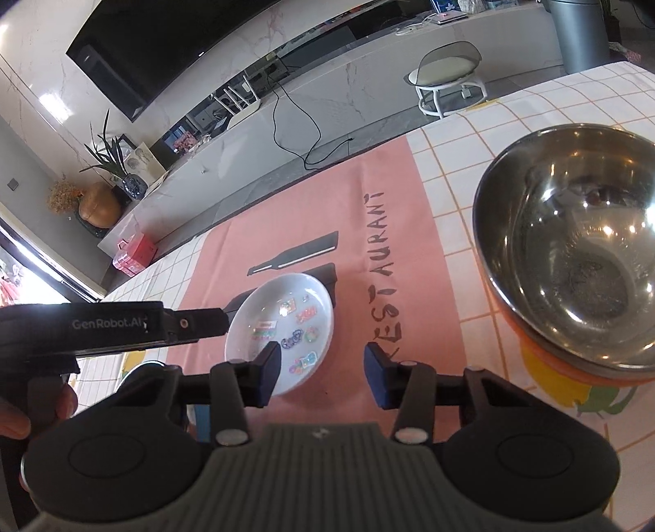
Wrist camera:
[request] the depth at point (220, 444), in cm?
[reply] 5.2 cm
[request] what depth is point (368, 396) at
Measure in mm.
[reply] 155 mm
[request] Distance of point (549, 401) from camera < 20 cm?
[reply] Yep
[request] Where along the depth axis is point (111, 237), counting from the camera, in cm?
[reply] 175.7 cm
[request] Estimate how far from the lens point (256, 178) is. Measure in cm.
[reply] 141.7 cm
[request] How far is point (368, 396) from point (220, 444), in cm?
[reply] 11.7 cm
